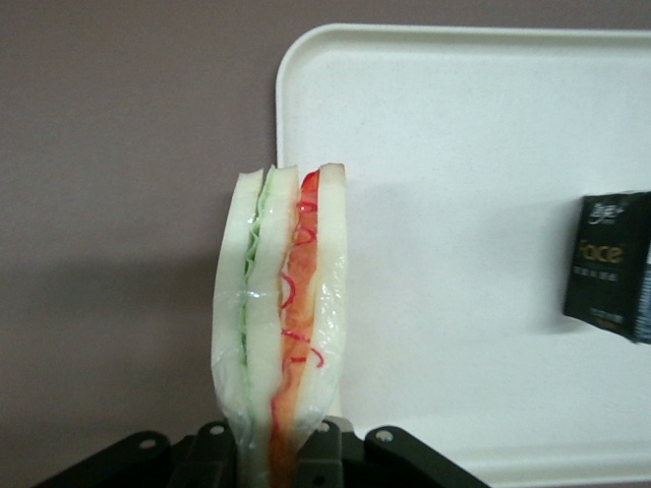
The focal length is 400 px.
### What's the distance between pixel column 470, row 185 and pixel column 141, row 267 (metres)? Format: JSON
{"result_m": 0.204}

### From where this photo was taken, how far away is pixel column 470, row 185 (metres)? Format: JSON
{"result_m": 0.243}

### Camera distance of pixel column 141, row 267 (metres)? Format: JSON
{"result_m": 0.231}

### How much distance separates the camera from pixel column 54, row 231 (metres)? Format: JSON
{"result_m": 0.225}

